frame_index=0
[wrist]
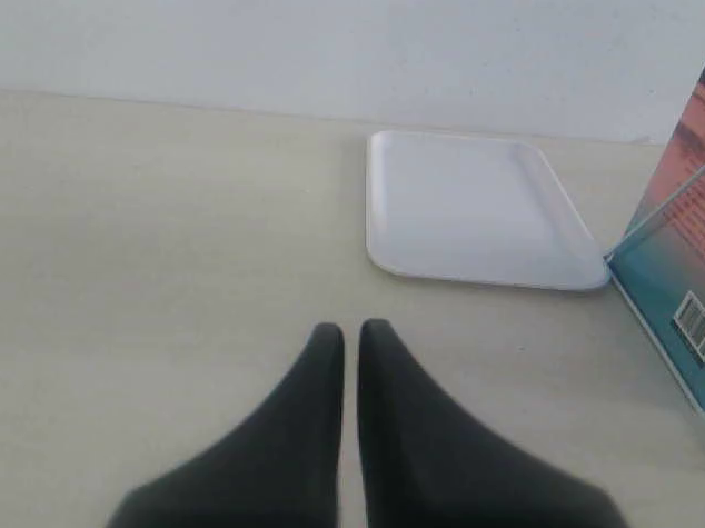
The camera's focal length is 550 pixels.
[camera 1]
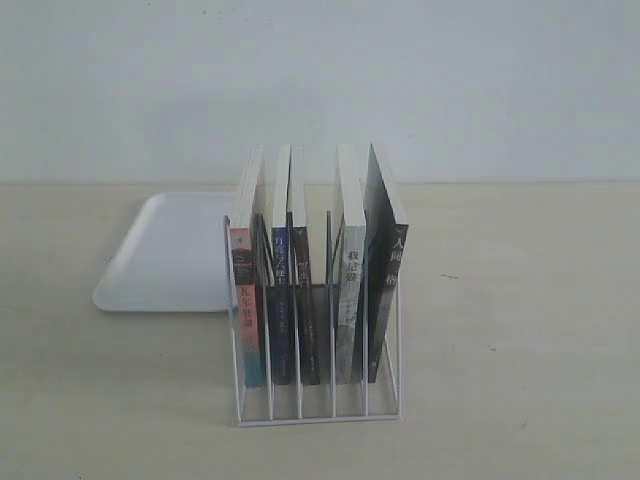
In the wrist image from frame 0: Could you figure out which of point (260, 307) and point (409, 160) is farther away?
point (409, 160)
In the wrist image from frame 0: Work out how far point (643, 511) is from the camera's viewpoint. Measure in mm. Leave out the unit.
289
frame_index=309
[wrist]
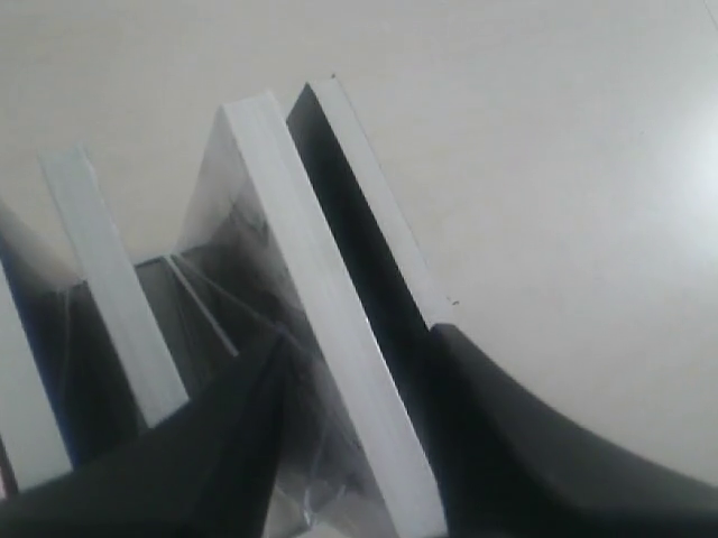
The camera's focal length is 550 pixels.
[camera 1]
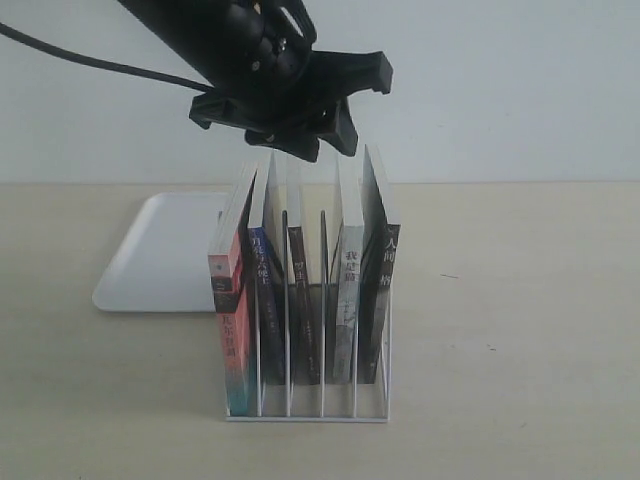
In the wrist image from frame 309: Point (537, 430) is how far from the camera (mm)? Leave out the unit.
75
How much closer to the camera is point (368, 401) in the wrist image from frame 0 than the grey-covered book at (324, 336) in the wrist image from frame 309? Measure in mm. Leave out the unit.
62
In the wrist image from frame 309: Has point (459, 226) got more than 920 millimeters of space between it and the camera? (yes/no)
no
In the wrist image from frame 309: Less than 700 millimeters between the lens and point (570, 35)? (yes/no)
yes
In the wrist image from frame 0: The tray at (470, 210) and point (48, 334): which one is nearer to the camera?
point (48, 334)
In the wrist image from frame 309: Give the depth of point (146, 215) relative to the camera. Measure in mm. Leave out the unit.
359
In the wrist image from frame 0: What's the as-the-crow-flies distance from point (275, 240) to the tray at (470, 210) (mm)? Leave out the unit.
188
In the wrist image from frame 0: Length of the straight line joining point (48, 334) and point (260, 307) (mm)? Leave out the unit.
135
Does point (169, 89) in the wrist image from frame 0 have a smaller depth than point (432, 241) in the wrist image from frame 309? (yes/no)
no
